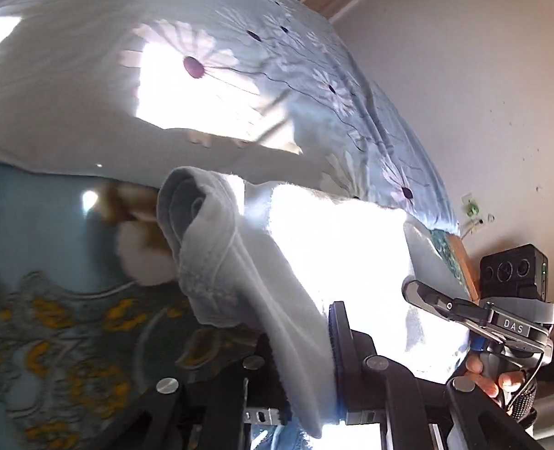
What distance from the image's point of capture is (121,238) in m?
0.152

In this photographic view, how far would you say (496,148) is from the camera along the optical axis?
1.471 meters

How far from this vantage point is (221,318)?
4.31 inches

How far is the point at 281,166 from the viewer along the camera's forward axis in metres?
0.288

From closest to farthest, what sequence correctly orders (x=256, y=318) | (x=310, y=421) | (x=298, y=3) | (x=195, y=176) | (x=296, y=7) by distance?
(x=310, y=421)
(x=256, y=318)
(x=195, y=176)
(x=296, y=7)
(x=298, y=3)

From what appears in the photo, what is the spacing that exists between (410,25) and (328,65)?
2.185m

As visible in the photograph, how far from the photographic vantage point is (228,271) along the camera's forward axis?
103mm

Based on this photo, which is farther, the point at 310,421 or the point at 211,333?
the point at 211,333

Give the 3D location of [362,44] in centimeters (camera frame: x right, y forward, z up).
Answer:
(81.0, 234.3, 185.2)

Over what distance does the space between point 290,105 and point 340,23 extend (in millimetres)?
3131

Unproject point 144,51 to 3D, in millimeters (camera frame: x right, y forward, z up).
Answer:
(-150, 240, 188)

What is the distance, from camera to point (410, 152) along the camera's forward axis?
0.711m

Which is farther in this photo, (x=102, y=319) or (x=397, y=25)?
(x=397, y=25)

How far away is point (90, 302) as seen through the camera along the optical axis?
0.124 m

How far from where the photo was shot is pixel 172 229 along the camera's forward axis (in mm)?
122

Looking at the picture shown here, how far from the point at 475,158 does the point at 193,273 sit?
212.4cm

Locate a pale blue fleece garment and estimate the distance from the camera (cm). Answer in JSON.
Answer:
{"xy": [260, 268], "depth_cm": 11.8}
